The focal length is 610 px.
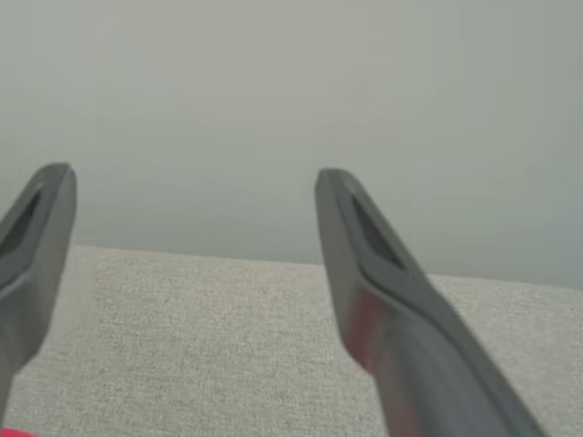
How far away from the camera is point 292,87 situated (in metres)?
0.526

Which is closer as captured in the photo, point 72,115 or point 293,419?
point 293,419

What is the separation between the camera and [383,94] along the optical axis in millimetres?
538

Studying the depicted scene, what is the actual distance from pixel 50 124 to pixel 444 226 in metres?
0.385

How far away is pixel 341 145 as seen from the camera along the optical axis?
0.560m

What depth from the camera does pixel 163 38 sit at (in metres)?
0.494

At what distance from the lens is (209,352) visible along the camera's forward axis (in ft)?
1.140

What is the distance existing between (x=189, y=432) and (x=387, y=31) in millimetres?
353

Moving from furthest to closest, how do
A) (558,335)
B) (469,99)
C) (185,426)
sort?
(469,99) > (558,335) > (185,426)

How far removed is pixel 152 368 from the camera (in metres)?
0.329

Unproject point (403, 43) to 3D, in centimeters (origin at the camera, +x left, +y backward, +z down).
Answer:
(-9.2, -51.6, -14.6)

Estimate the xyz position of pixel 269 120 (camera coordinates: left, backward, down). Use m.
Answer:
(0.019, -0.542, -0.087)

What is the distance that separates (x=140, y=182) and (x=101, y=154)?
45 millimetres

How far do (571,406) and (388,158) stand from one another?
26.1 cm

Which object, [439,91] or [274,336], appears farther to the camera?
[439,91]

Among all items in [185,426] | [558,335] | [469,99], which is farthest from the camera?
[469,99]

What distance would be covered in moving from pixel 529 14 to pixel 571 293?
21.8 centimetres

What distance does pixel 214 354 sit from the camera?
346 millimetres

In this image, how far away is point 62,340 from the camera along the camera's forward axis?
0.333m

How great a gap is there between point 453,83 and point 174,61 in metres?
0.238

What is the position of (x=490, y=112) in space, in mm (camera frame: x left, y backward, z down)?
(-170, -558, -93)

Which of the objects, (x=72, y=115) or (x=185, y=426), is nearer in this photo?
(x=185, y=426)

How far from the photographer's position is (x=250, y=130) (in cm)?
54.6
